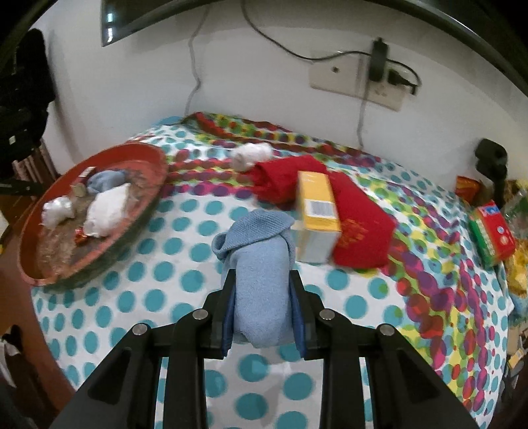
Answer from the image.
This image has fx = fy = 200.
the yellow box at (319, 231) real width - 35 mm
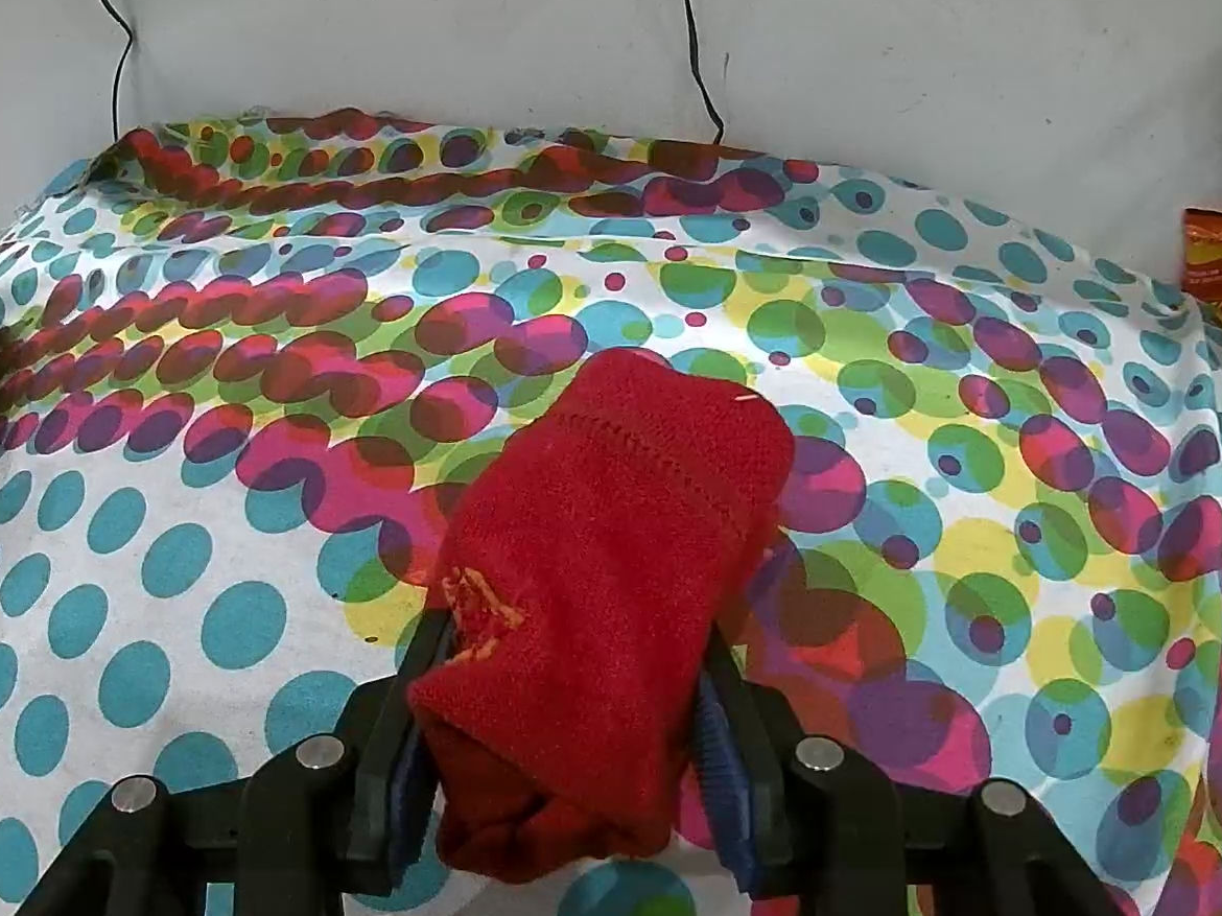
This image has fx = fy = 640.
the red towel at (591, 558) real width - 44 mm
